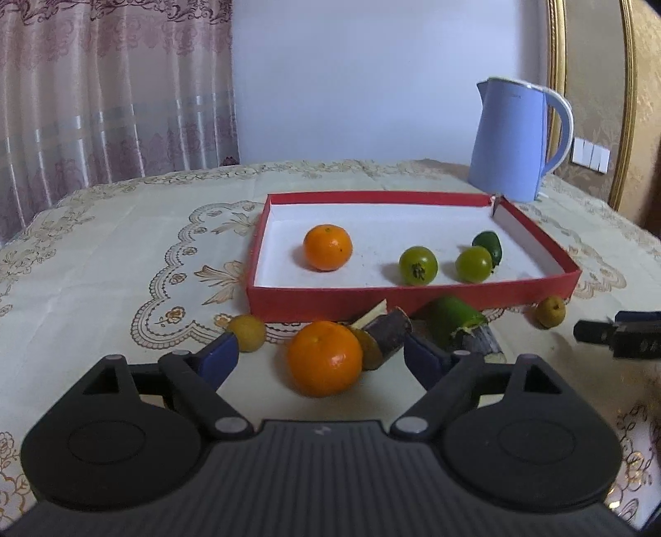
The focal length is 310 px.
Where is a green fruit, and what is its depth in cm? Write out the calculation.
Position in the image: (418, 265)
Edge pixels: (399, 269), (437, 262)
Span in pixels = √((437 − 399)² + (269 − 262)²) = 39 px
Physical span ≈ 3.2 cm
Distance = focal length × physical span / span in pixels = 310 × 3.2 / 39 = 25.4 cm
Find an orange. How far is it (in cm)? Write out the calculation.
Position in the image: (324, 355)
Edge pixels: (290, 370), (360, 345)
Span in pixels = √((360 − 290)² + (370 − 345)²) = 74 px
Physical span ≈ 4.1 cm
Distance = focal length × physical span / span in pixels = 310 × 4.1 / 74 = 17.2 cm
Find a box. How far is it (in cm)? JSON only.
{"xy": [384, 222], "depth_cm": 36.2}
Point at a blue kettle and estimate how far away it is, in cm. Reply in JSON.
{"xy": [508, 161], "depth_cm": 46.3}
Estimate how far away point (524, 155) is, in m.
0.45
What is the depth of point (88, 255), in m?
0.30
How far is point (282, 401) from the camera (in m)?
0.17
